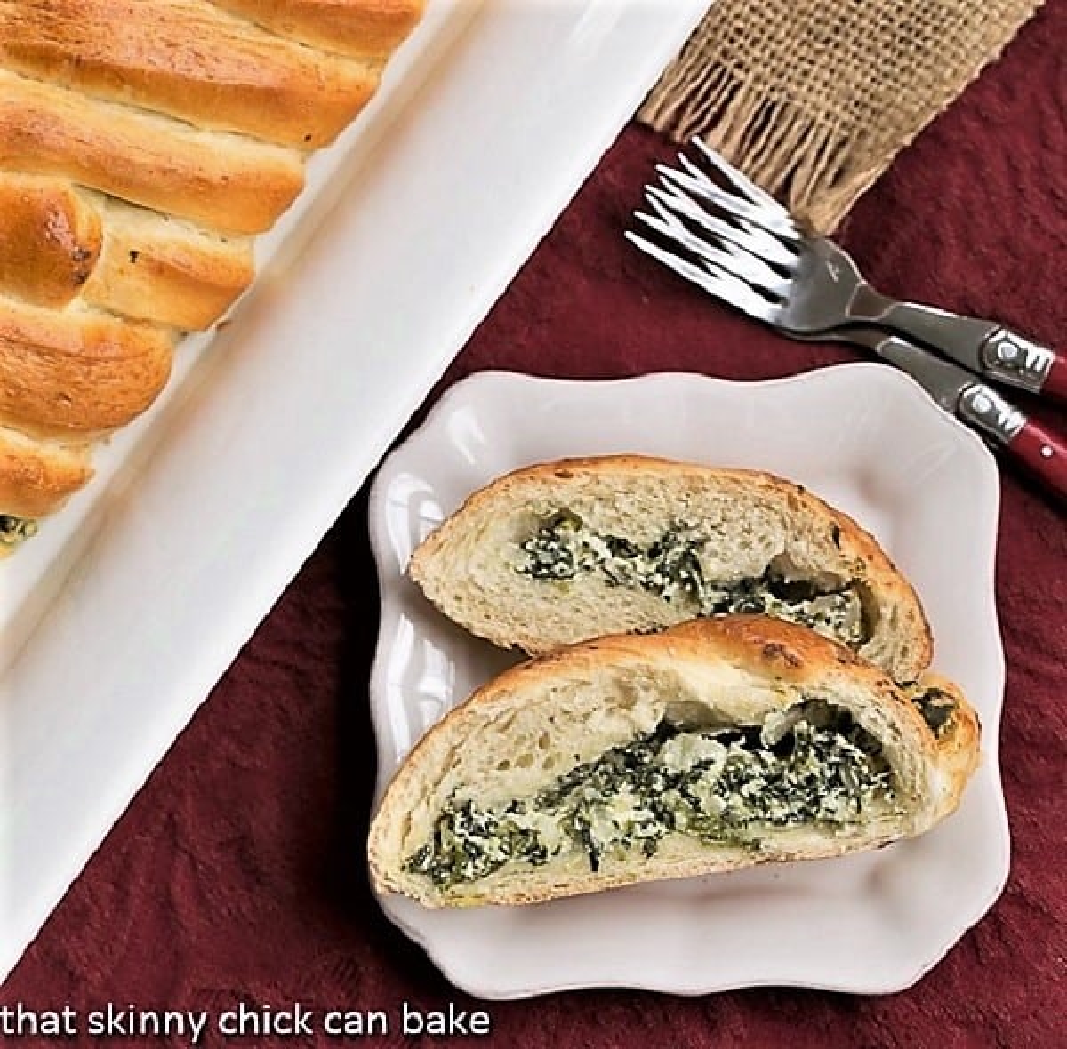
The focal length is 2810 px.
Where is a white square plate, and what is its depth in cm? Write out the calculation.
Position in the image: (738, 909)
Opposite edges: (669, 376), (760, 984)
Size in pixels = sqrt((760 - 669)**2 + (984 - 376)**2) = 615 px
Physical size ~ 16.2 cm
Depth = focal length * physical size / size in pixels = 2810 * 16.2 / 615 = 74.0 cm
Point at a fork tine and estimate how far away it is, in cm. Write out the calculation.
Position in the image: (714, 251)
Opposite edges: (637, 212), (785, 292)
Size in pixels = sqrt((785 - 637)**2 + (292 - 212)**2) = 168 px
Physical size ~ 4.7 cm
Depth = focal length * physical size / size in pixels = 2810 * 4.7 / 168 = 78.6 cm
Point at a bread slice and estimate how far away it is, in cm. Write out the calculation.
Position in the image: (667, 765)
Opposite edges: (374, 818), (971, 717)
Size in pixels = sqrt((971 - 374)**2 + (818 - 717)**2) = 605 px
Physical size ~ 15.3 cm
Depth = focal length * physical size / size in pixels = 2810 * 15.3 / 605 = 71.1 cm
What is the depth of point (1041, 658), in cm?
77.2
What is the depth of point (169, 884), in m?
0.740
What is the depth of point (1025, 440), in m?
0.773
